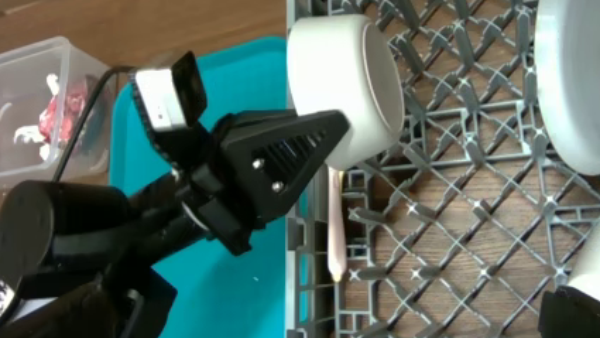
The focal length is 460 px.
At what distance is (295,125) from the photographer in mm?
293

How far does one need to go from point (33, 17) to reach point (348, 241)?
747 mm

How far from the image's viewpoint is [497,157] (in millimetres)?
426

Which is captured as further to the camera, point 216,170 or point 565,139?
point 565,139

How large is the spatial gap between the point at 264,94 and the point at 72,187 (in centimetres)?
31.4

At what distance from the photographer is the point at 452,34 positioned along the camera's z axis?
18.50 inches

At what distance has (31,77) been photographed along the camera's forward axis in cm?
72.9

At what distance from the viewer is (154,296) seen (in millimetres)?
350

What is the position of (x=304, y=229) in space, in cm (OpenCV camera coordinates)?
(0.5, 5.6, 43.1)

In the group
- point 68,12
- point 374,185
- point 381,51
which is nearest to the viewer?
point 381,51

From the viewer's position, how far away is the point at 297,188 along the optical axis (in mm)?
309

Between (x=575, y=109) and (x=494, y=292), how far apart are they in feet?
0.575

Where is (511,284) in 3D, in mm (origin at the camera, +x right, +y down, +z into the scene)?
(191, 104, 407)

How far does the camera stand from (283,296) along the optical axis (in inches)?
20.22

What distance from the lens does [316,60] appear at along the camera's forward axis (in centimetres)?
29.7

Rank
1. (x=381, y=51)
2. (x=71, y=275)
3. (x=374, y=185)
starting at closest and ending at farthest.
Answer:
1. (x=71, y=275)
2. (x=381, y=51)
3. (x=374, y=185)

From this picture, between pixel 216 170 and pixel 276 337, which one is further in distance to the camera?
pixel 276 337

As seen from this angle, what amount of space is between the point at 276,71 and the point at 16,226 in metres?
0.357

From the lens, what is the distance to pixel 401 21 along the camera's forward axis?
503 mm

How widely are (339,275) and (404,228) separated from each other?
3.17 inches

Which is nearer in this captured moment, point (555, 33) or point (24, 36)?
point (555, 33)

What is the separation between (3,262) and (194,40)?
1.440 ft

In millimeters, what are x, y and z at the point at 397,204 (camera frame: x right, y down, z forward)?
(101, 36, 469)
